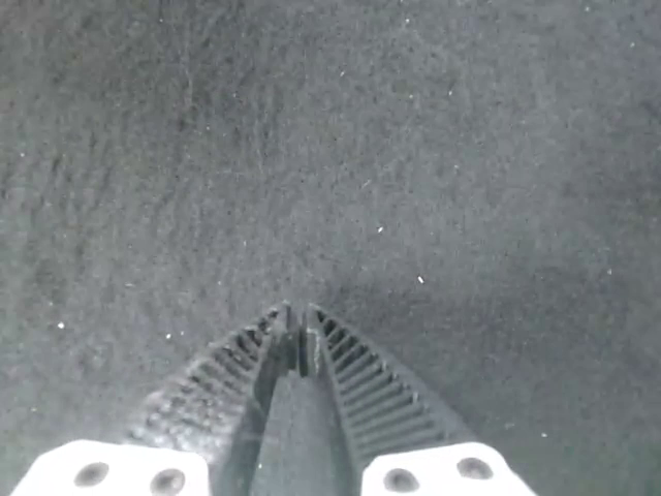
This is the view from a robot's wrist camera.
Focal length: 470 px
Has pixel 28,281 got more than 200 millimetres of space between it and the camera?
no
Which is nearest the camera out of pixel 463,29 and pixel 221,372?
pixel 221,372
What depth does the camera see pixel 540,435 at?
147 millimetres
